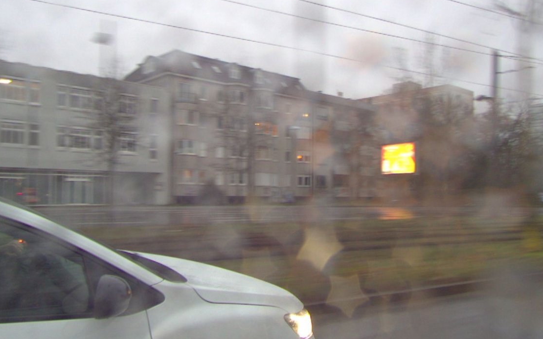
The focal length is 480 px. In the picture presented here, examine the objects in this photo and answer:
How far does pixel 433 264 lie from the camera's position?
7.78 m

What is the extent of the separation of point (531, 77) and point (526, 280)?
4.37 m

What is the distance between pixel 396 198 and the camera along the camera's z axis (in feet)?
154

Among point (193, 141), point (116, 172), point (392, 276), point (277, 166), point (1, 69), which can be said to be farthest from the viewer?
point (277, 166)

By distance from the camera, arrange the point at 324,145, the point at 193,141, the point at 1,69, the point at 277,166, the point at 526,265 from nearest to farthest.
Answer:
the point at 526,265 < the point at 1,69 < the point at 193,141 < the point at 277,166 < the point at 324,145

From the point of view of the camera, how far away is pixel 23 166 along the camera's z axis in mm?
36793

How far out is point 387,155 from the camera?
1764 inches

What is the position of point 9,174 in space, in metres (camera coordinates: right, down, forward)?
(-20.67, 0.37, 36.04)

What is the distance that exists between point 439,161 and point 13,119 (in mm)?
38301

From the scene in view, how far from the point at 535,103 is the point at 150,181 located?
39745mm

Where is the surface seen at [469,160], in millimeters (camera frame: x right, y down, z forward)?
(20421, -876, 52697)

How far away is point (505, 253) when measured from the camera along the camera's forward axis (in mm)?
9377

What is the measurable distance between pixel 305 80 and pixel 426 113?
17845 millimetres

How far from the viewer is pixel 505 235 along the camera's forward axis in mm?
14061

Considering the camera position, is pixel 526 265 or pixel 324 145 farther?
pixel 324 145

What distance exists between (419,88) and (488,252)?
15.1 meters

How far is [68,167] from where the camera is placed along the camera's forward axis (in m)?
39.0

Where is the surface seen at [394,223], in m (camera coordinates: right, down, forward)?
(4.32, 1.88, 17.71)

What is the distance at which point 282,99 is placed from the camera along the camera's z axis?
5988 centimetres

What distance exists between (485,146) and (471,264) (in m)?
50.5

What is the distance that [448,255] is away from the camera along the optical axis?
30.2ft

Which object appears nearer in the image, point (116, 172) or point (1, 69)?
point (1, 69)
